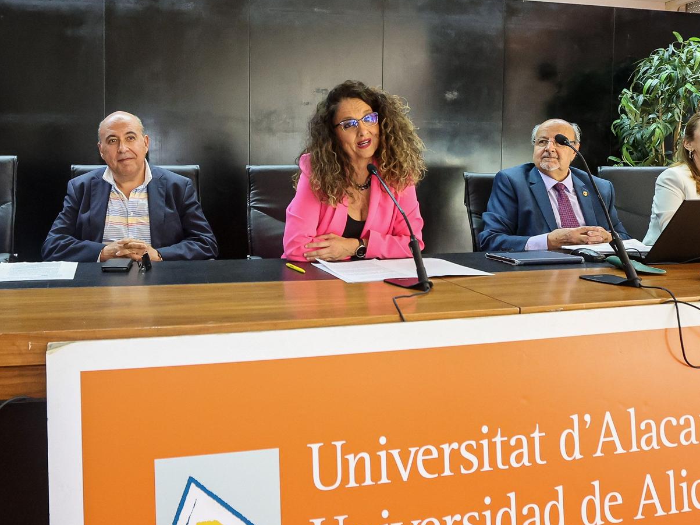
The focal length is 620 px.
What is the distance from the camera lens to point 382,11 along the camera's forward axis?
4.20 meters

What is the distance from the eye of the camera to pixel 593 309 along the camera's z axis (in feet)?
3.81

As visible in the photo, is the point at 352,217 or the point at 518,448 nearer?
the point at 518,448

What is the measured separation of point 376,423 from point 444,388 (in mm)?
129

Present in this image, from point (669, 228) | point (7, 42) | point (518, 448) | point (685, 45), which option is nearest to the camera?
point (518, 448)

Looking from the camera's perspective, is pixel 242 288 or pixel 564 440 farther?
pixel 242 288

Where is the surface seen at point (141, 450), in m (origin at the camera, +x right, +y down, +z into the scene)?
(-0.30, 0.27, 0.89)

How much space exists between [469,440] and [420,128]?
3540mm

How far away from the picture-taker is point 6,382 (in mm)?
920

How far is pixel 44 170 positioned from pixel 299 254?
234cm

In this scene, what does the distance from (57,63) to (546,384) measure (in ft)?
11.7

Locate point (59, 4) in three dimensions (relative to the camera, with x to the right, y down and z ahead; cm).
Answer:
(-174, -155, 355)

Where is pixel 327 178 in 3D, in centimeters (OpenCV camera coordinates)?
(-8, -30, 221)

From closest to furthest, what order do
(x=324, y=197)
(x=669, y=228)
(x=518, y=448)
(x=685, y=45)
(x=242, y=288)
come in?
(x=518, y=448) → (x=242, y=288) → (x=669, y=228) → (x=324, y=197) → (x=685, y=45)

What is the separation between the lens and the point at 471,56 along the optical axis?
14.5 feet

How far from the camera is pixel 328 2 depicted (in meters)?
4.08

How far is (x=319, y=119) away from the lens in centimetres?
238

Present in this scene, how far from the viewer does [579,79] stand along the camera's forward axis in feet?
15.5

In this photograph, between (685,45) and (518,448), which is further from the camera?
(685,45)

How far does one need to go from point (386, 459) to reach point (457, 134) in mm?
3735

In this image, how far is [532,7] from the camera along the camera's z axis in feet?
14.9

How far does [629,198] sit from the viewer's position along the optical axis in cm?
320

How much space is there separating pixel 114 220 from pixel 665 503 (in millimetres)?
2135
